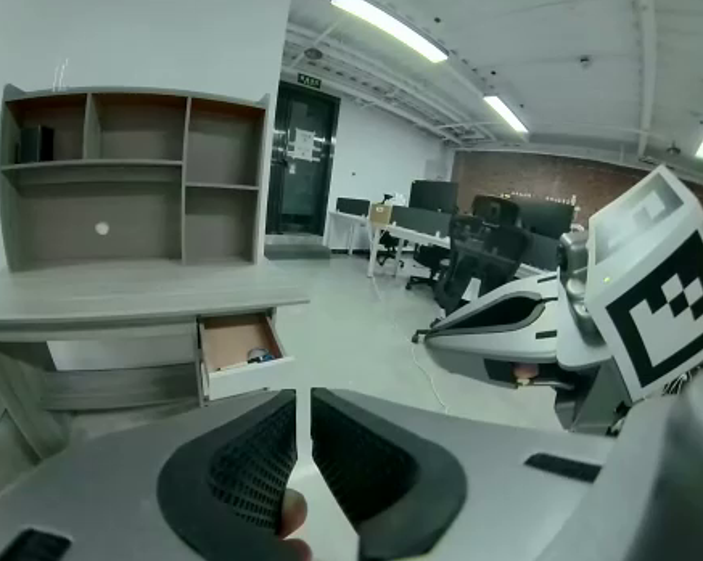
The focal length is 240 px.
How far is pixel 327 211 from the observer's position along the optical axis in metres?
3.921

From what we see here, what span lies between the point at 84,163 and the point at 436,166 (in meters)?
5.757

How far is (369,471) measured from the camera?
0.248ft

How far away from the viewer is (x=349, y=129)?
3662mm

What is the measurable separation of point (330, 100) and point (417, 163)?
2.198 m

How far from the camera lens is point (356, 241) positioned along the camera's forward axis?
434.9 centimetres

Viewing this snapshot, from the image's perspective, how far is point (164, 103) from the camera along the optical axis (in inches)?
20.00

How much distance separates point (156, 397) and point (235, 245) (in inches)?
25.16

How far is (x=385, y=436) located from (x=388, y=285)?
310.0cm

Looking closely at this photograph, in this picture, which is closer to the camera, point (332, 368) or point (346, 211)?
point (332, 368)

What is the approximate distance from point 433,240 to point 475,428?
2.522 m

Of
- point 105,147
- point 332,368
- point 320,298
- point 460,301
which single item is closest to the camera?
point 105,147

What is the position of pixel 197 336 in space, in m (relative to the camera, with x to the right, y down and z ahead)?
(-0.371, 0.143, 0.508)

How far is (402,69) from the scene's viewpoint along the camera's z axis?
2.601 metres

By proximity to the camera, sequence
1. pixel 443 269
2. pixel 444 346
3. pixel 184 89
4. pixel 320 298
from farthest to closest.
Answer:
1. pixel 320 298
2. pixel 443 269
3. pixel 184 89
4. pixel 444 346

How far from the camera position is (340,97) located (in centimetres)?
335.2

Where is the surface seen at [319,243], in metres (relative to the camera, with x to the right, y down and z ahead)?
(-0.525, -0.618, 3.976)

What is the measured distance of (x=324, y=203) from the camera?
3873 mm

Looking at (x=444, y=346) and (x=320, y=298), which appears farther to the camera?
(x=320, y=298)

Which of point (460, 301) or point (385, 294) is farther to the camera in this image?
point (385, 294)

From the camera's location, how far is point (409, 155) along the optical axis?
4517mm

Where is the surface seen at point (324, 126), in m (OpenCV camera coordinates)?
(-0.356, -2.463, 3.456)

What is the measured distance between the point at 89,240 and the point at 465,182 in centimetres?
605.5
